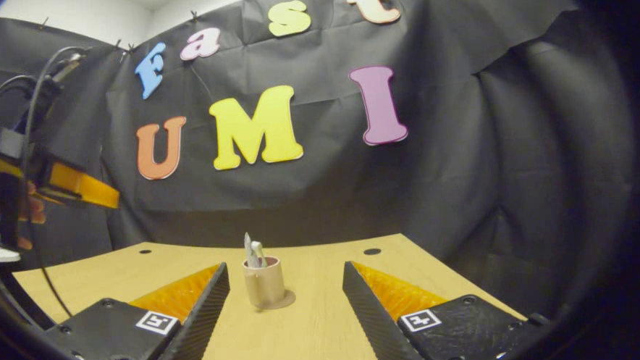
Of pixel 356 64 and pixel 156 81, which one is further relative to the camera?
pixel 156 81

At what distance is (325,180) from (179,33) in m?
1.279

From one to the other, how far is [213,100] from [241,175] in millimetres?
400

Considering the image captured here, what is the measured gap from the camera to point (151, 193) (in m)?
0.825

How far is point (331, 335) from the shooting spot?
10.89 inches

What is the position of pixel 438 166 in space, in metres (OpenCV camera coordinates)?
(0.385, -0.042, 0.680)

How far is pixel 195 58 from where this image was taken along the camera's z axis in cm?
87.4

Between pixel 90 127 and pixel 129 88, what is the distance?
0.384 meters

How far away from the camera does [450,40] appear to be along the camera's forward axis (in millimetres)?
636

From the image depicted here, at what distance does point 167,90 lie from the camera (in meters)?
0.891

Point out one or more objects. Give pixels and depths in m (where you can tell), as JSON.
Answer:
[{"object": "pale wood-grain desktop", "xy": [284, 345]}, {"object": "matching beige coaster", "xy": [277, 301], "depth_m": 0.388}]

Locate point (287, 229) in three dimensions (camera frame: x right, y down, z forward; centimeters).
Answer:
(-10.7, 18.9, 75.8)

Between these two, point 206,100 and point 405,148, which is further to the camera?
point 206,100

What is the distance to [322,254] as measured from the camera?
2.148 feet

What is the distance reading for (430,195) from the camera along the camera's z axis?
2.273 feet

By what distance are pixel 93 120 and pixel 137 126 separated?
16.78 inches

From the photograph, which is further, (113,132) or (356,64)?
(113,132)

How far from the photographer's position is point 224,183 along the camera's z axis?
0.774 meters
